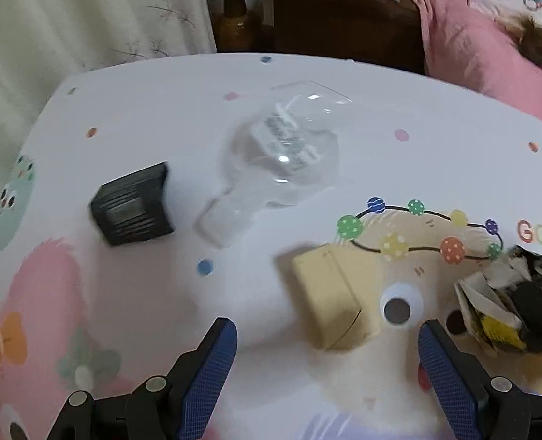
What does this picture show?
A dark gripper reaches over a white cloth with colorful dots, on which sit a tan block, a small black object, a crumpled clear plastic item and a shiny crumpled item.

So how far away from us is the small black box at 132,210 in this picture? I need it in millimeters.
201

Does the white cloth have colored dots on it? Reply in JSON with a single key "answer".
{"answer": "yes"}

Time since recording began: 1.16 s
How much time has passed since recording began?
1.16 s have passed since recording began.

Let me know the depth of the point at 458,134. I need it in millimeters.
230

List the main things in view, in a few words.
Tan block, black object, clear plastic, shiny crumpled item, dotted cloth, gripper fingers

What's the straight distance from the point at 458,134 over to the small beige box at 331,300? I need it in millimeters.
198

